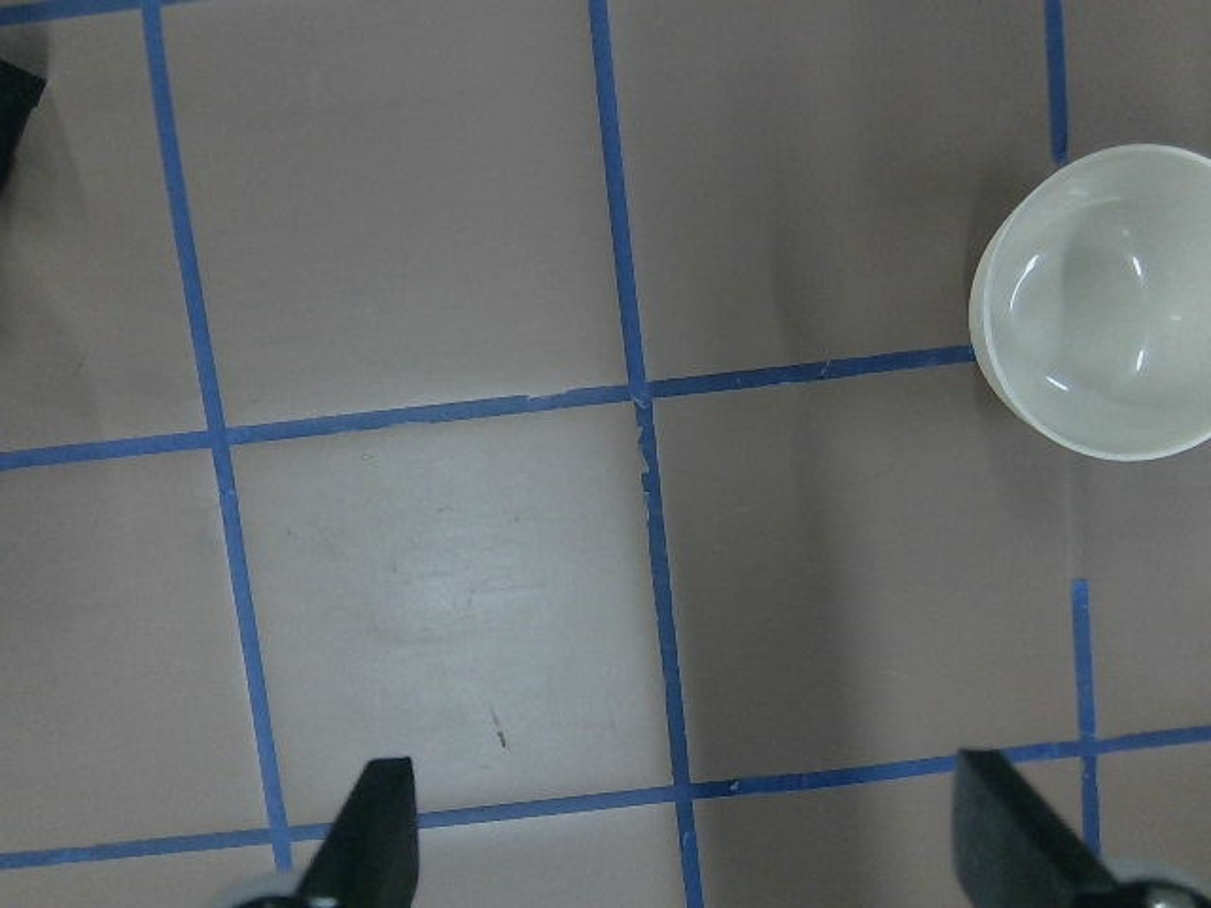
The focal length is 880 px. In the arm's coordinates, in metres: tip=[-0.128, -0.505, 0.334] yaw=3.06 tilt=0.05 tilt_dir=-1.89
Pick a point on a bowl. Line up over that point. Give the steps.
Bowl: at (1090, 288)
Going straight down, the gripper lands at: (630, 517)
Error right in the image: about 0.258 m
Error up in the image: about 0.124 m
Image right, in the arm's axes = (cos(yaw), sin(yaw)) = (cos(3.06), sin(3.06)) = (-0.997, 0.082)
Image up, in the arm's axes = (-sin(yaw), cos(yaw)) = (-0.082, -0.997)
Move = error right * image right + error up * image up = 0.258 * (-0.997, 0.082) + 0.124 * (-0.082, -0.997) = (-0.267, -0.102) m
New position = tip + move = (-0.128, -0.505) + (-0.267, -0.102) = (-0.395, -0.607) m
Length of the move = sqrt((-0.267)^2 + (-0.102)^2) = 0.286 m
Lined up before moving (within 0.02 m)? 0.286 >= 0.02, so no
